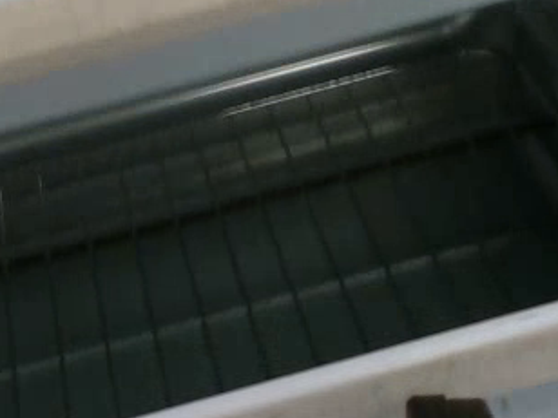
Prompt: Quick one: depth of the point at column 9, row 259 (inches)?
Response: Close to 25 in.

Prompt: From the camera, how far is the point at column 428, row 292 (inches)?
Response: I'd estimate 22 in.

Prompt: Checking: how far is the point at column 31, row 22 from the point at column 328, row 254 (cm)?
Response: Just about 36 cm.

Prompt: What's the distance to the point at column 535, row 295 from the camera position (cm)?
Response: Its depth is about 55 cm.

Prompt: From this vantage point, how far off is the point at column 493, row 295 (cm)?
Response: Looks like 56 cm.

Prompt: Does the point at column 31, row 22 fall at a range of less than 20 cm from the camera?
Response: no

